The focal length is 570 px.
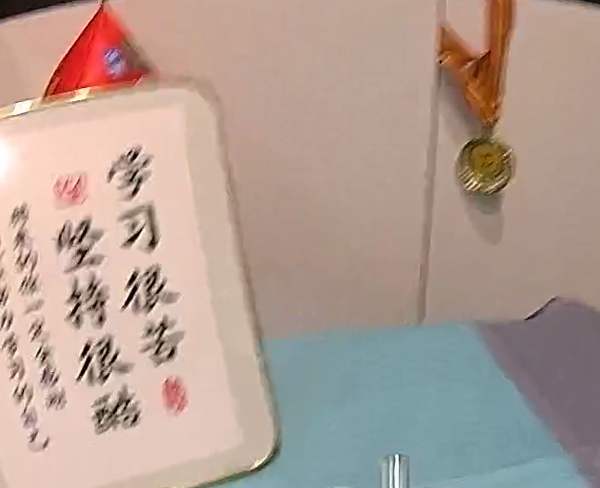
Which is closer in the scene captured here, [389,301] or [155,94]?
[155,94]

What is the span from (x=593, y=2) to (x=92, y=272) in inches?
23.29

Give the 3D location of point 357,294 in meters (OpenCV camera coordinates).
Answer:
(0.068, 0.060, 0.671)

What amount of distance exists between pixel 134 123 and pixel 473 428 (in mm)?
293

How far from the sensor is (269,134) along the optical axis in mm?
598

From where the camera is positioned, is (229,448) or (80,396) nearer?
(80,396)

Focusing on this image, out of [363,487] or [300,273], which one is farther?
[300,273]

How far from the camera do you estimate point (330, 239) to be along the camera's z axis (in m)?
0.65

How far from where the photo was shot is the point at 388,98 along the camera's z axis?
0.59 m

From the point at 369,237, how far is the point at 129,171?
1.221ft

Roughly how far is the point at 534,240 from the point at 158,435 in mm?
513

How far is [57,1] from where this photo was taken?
554 mm

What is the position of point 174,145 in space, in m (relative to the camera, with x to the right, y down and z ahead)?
(-0.075, -0.060, 0.332)

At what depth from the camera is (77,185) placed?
31.1 cm

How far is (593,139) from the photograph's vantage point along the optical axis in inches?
23.68

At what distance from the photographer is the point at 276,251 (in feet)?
2.13

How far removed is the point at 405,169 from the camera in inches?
24.32

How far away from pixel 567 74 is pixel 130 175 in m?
0.49

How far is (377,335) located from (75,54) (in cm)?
39.4

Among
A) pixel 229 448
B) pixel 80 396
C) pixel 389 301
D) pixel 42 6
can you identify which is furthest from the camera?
pixel 389 301

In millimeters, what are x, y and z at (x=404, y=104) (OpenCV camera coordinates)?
(106, -152, 591)

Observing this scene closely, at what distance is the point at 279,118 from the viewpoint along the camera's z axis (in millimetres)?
592

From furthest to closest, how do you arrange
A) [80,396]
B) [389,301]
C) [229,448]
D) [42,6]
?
[389,301], [42,6], [229,448], [80,396]
